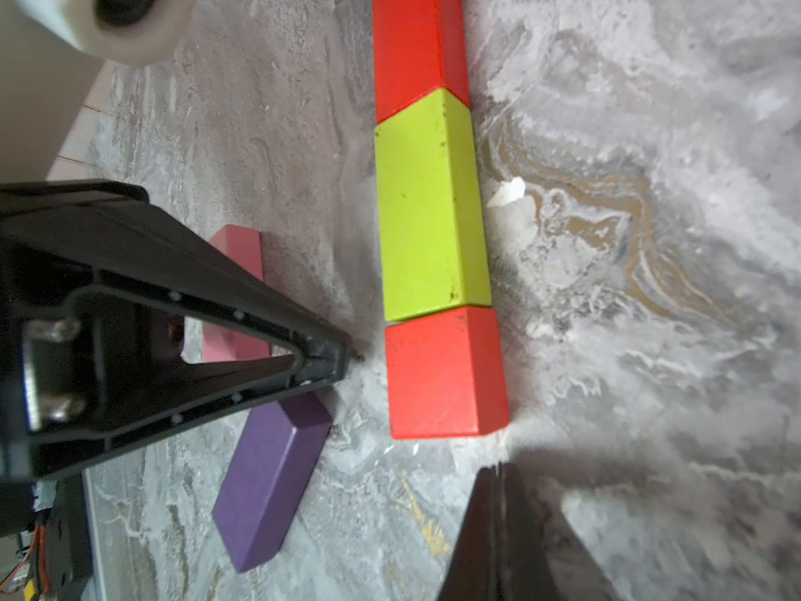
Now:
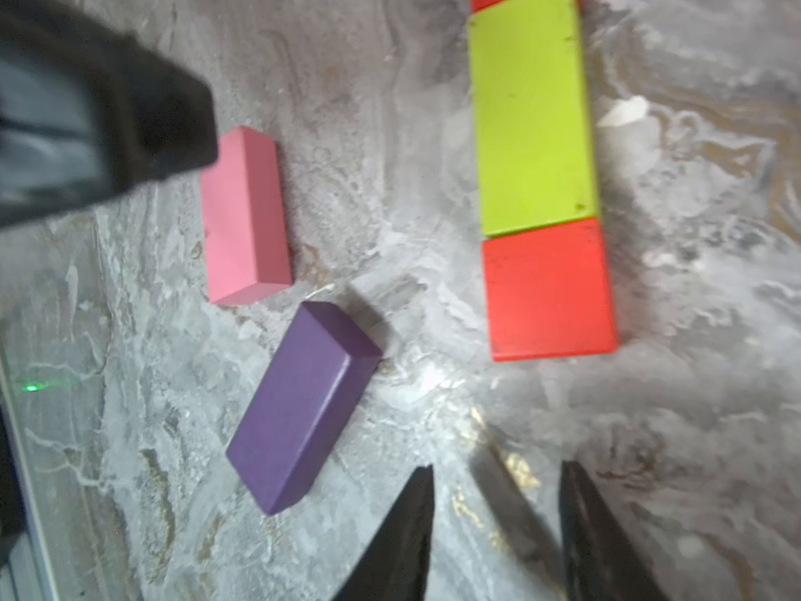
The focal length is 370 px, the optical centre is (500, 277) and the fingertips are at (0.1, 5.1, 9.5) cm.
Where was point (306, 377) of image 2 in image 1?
[265, 445]
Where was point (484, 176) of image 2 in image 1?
[386, 268]
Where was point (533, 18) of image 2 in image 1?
[418, 127]
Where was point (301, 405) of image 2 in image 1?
[262, 470]
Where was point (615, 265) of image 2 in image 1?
[504, 336]
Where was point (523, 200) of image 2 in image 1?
[413, 289]
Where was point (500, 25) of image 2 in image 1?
[395, 134]
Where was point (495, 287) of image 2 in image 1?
[394, 370]
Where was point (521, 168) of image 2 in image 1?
[410, 259]
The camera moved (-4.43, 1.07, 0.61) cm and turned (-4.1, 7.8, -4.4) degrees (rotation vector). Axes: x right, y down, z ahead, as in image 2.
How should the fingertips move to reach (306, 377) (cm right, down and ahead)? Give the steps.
Match in image 1: (265, 445)
Lens distortion: small
With the camera's turn undone = (265, 445) rotated by (4.1, -7.8, 4.4) degrees = (183, 408)
Parallax in x = 183 - 306 = -123 px
Pixels from centre = 183 - 500 = -317 px
Depth = (focal length × move right - pixels from centre × move ahead) / parallax = (370 × (-4.43) - (-317) × 0.61) / (-123) = (-1639.1 - (-193.37)) / (-123) = -1445.73 / (-123) = 11.8 cm
Right of the camera ≈ -6.2 cm
Down from the camera ≈ 3.0 cm
From the fingertips = (right, down, depth) - fingertips = (-6.2, 3.0, 11.8) - (0.1, 5.1, 9.5) = (-6.3, -2.1, 2.3) cm
Between the fingers? no
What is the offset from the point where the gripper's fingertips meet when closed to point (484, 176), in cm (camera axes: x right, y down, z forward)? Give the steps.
Match in image 1: (386, 268)
Lens distortion: small
With the camera's turn undone = (386, 268) rotated by (4.1, -7.8, 4.4) degrees = (329, 229)
Parallax in x = 329 - 484 = -155 px
Pixels from centre = 329 - 500 = -171 px
Depth = (focal length × move right - pixels from centre × move ahead) / parallax = (370 × (-4.43) - (-171) × 0.61) / (-155) = (-1639.1 - (-104.31)) / (-155) = -1534.79 / (-155) = 9.9 cm
Right of the camera ≈ -0.4 cm
Down from the camera ≈ -2.5 cm
From the fingertips = (right, down, depth) - fingertips = (-0.4, -2.5, 9.9) - (0.1, 5.1, 9.5) = (-0.5, -7.6, 0.4) cm
Between the fingers? no
